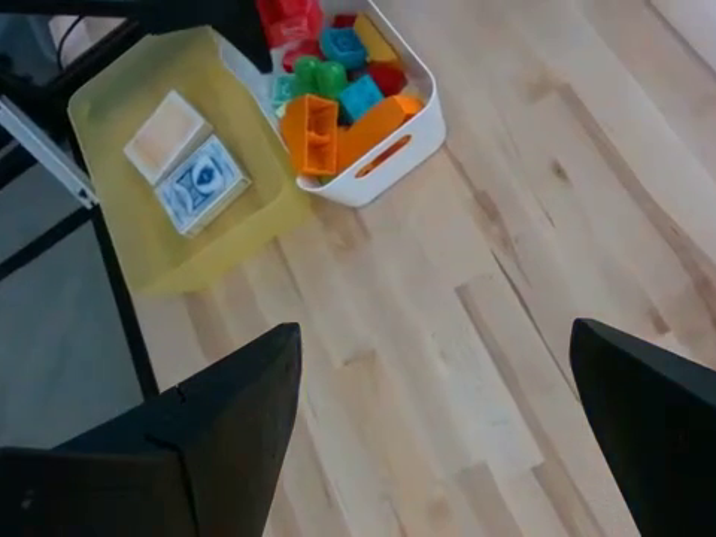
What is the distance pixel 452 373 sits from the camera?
407 mm

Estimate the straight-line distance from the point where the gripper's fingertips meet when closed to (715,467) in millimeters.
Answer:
55

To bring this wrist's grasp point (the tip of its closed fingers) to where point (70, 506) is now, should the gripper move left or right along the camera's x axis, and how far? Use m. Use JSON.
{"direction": "left", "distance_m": 0.045}

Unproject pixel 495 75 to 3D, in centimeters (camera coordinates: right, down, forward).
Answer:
(12.8, -17.8, 43.6)

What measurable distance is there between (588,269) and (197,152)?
1.327 ft

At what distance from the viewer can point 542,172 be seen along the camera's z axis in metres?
0.405

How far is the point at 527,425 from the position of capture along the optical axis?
37.7cm

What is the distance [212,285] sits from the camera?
517 mm

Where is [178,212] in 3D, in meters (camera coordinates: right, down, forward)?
(-0.186, -0.058, 0.523)

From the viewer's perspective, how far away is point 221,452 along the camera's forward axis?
0.070m

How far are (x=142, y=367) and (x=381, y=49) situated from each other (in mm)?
404

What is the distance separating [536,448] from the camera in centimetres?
37.2

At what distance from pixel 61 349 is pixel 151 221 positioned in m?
1.502

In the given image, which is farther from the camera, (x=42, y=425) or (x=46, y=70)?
(x=42, y=425)

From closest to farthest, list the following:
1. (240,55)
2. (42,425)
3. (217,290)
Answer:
(240,55) < (217,290) < (42,425)

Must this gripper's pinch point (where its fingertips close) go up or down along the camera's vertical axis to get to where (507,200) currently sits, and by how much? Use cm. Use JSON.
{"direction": "up", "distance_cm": 7.7}

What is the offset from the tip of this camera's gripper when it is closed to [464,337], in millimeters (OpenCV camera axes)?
(71, 41, 300)

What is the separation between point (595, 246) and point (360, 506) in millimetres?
296

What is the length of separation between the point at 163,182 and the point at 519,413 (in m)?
0.428

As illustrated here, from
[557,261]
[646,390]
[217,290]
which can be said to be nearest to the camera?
[646,390]

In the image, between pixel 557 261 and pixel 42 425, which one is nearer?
pixel 557 261

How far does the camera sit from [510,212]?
0.410m

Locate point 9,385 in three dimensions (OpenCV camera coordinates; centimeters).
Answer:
(-123.7, 41.8, 183.6)

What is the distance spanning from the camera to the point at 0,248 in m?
1.993

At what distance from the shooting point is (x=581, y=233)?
38.5 centimetres

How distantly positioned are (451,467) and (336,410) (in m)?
0.112
